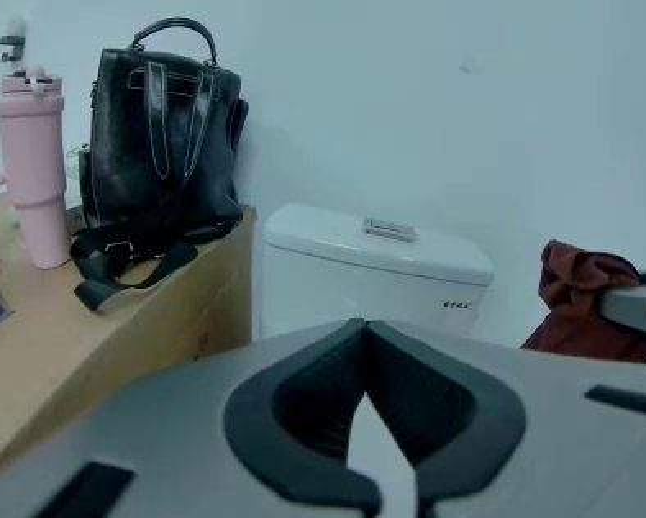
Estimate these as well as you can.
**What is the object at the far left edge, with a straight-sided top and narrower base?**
A pink tumbler

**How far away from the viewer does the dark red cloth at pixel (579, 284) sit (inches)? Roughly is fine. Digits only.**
5

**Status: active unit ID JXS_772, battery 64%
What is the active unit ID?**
The active unit ID is JXS_772.

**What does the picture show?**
A gripper's view of a white toilet against a pale wall, with a black bag and a pink tumbler on a brown box to the left and a dark red cloth to the right.

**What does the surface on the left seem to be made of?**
Cardboard

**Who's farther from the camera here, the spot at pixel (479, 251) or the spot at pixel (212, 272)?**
spot at pixel (212, 272)

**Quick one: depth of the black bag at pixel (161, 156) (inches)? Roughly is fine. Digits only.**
12

